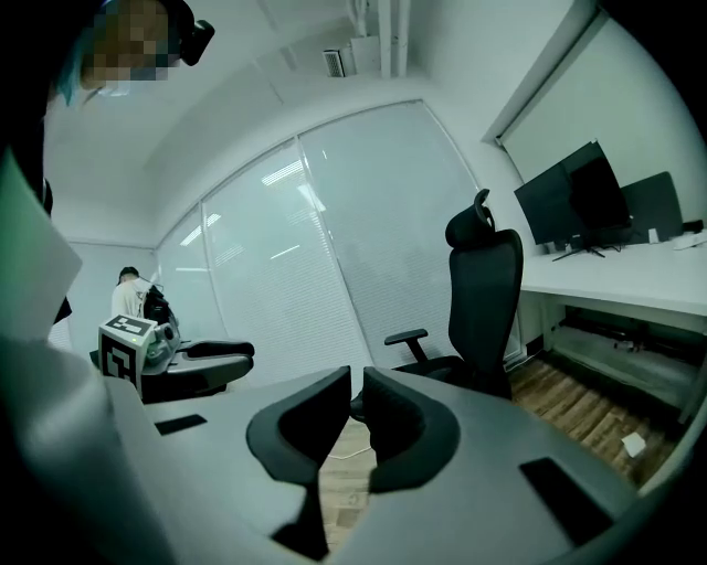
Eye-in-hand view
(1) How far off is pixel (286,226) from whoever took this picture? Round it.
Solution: approx. 4 feet
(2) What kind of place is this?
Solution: An office-like room
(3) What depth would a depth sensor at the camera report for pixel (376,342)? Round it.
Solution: approx. 4 feet
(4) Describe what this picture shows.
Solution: A wide-angle view past two black gripper fingers shows a white room with a black office chair, a white desk with monitors, large glass panels, and a person standing in the background on the left.
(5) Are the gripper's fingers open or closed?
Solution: Nearly closed, with a small gap
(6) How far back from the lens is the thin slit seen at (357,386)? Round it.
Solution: approx. 4 feet
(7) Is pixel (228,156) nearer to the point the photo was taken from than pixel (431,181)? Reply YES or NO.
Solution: NO
